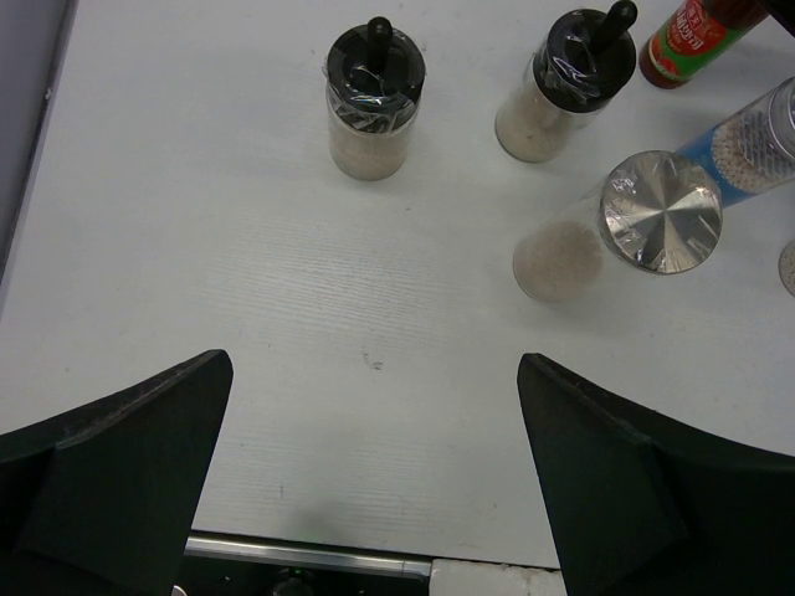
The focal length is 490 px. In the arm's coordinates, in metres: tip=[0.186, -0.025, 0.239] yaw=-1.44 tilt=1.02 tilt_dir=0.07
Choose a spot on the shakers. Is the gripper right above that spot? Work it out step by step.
Shakers: pixel (373, 99)
Going straight down, the gripper lands at: (355, 365)
Error right in the picture: about 0.005 m
Error up in the picture: about 0.156 m
Picture right, in the arm's axes = (cos(yaw), sin(yaw)) = (cos(-1.44), sin(-1.44)) = (0.130, -0.991)
Picture up, in the arm's axes = (-sin(yaw), cos(yaw)) = (0.991, 0.130)
Move = error right * picture right + error up * picture up = 0.005 * (0.130, -0.991) + 0.156 * (0.991, 0.130) = (0.155, 0.015) m
Goal = tip + move = (0.186, -0.025) + (0.155, 0.015) = (0.341, -0.010) m
Length of the move = sqrt(0.155^2 + 0.015^2) = 0.156 m
Lined up (within 0.02 m)? 0.156 >= 0.02, so no
